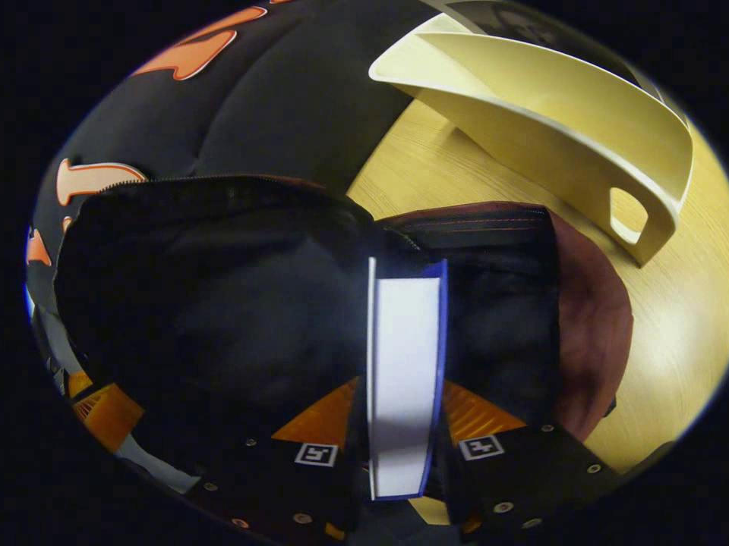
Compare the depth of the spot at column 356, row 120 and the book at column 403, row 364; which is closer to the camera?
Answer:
book at column 403, row 364
